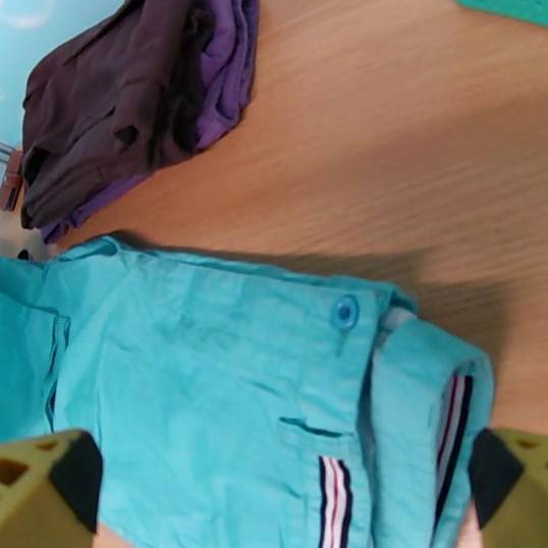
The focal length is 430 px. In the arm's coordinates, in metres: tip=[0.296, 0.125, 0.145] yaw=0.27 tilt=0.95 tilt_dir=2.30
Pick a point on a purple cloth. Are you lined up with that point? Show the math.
Purple cloth: pixel (227, 58)
Going straight down, the gripper lands at: (418, 424)
Offset right in the image ≈ -0.122 m
Offset up in the image ≈ 0.269 m
Image right, in the arm's axes = (cos(yaw), sin(yaw)) = (cos(0.27), sin(0.27)) = (0.964, 0.267)
Image up, in the arm's axes = (-sin(yaw), cos(yaw)) = (-0.267, 0.964)
Move = offset right × image right + offset up × image up = -0.122 × (0.964, 0.267) + 0.269 × (-0.267, 0.964) = (-0.189, 0.227) m
Goal = tip + move = (0.296, 0.125) + (-0.189, 0.227) = (0.107, 0.352) m
Length of the move = √((-0.189)² + 0.227²) = 0.295 m
Lined up (within 0.02 m)? 0.295 ≥ 0.02, so no
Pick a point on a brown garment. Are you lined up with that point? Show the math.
Brown garment: pixel (133, 62)
Going straight down, the gripper lands at: (418, 424)
Offset right in the image ≈ -0.154 m
Offset up in the image ≈ 0.236 m
Image right, in the arm's axes = (cos(yaw), sin(yaw)) = (cos(0.27), sin(0.27)) = (0.964, 0.267)
Image up, in the arm's axes = (-sin(yaw), cos(yaw)) = (-0.267, 0.964)
Move = offset right × image right + offset up × image up = -0.154 × (0.964, 0.267) + 0.236 × (-0.267, 0.964) = (-0.211, 0.186) m
Goal = tip + move = (0.296, 0.125) + (-0.211, 0.186) = (0.085, 0.311) m
Length of the move = √((-0.211)² + 0.186²) = 0.281 m
Lined up (within 0.02 m)? 0.281 ≥ 0.02, so no
